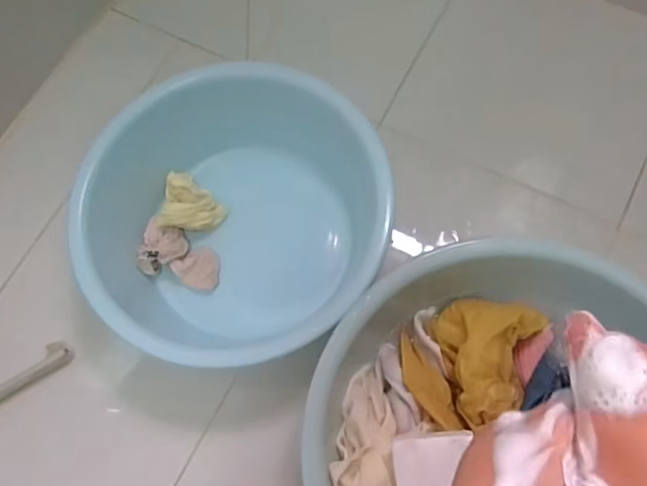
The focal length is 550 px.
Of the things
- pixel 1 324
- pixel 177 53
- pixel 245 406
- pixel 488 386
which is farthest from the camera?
pixel 177 53

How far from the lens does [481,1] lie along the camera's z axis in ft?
2.43

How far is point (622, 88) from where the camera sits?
27.14 inches

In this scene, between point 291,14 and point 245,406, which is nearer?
point 245,406

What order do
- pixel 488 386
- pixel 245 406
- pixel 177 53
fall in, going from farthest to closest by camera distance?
1. pixel 177 53
2. pixel 245 406
3. pixel 488 386

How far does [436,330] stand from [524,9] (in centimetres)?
47.1

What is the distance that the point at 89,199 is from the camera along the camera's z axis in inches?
22.14

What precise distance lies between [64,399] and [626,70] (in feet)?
2.63

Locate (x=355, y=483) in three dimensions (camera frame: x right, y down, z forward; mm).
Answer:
(26, 196, 452)

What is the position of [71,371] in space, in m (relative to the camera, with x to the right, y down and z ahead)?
(-0.306, 0.157, 0.673)

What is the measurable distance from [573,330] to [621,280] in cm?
21.9

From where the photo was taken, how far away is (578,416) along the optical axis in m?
0.28

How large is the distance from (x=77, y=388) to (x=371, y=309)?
16.12 inches

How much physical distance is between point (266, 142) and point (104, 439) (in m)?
0.42

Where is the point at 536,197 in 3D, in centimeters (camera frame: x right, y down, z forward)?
(24.9, -5.3, 64.7)

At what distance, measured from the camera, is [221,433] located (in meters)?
0.59

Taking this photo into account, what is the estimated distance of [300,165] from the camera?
2.109 ft

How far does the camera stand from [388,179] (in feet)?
1.76

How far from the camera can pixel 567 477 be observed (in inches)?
10.55

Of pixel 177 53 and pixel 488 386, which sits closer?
pixel 488 386

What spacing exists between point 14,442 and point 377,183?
1.676 feet

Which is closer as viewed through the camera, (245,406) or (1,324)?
(245,406)

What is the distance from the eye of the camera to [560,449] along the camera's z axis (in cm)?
26.9
